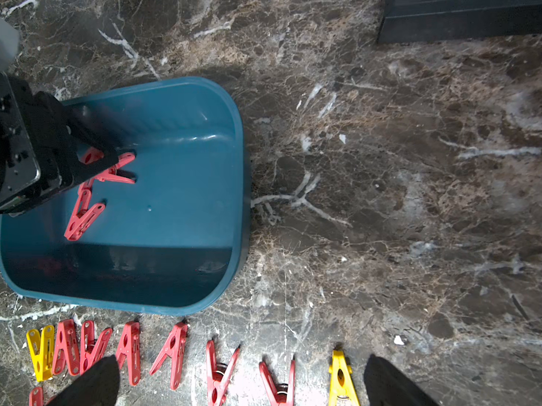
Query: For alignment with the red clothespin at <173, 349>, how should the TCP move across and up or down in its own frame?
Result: 0.063 meters left, 0.112 meters down
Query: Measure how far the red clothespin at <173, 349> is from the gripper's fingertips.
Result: 0.161 meters
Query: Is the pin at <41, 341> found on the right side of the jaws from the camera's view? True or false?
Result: False
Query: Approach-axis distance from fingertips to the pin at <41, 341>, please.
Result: 0.132 meters
